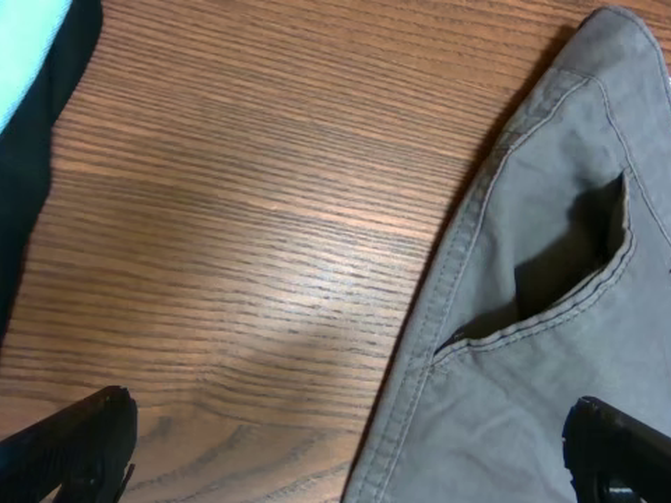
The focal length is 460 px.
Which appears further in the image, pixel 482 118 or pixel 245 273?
pixel 482 118

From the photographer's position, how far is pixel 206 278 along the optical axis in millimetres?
188

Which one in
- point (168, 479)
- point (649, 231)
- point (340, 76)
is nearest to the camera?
point (168, 479)

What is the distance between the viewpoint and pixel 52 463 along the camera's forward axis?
0.234 ft

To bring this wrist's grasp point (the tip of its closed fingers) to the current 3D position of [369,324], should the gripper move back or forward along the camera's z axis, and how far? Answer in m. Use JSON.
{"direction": "forward", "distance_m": 0.106}

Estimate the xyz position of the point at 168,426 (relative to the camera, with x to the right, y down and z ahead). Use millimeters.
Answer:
(-66, 69, 181)

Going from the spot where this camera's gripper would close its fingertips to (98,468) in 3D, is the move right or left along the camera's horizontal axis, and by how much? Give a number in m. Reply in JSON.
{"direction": "left", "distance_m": 0.046}

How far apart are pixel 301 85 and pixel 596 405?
0.557 feet

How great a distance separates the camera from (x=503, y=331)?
204 mm

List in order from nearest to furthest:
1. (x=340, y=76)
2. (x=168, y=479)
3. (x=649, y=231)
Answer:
1. (x=168, y=479)
2. (x=340, y=76)
3. (x=649, y=231)

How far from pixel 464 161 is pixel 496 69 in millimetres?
52

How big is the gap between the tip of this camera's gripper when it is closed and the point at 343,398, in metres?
0.106

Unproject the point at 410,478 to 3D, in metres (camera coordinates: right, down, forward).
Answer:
(0.033, 0.101, 0.200)

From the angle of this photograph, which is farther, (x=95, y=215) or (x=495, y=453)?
(x=495, y=453)

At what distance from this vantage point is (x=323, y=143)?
20.3 centimetres

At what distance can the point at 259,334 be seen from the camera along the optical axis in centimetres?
19.1

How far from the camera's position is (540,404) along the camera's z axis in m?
0.210

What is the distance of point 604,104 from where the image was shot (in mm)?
217

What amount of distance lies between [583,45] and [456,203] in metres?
0.105

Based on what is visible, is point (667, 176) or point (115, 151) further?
point (667, 176)

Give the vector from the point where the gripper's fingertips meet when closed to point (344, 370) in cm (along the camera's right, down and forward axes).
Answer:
(0.1, 1.8, 10.2)

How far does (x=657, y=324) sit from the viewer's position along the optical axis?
0.740 ft

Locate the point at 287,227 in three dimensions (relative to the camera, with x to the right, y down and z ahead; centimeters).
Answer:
(-2.0, -1.0, 19.6)

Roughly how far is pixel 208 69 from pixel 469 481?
0.710 feet

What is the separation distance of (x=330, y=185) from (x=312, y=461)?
0.390ft

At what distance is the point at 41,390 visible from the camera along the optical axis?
0.172 metres

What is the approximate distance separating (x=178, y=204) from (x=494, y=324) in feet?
0.495
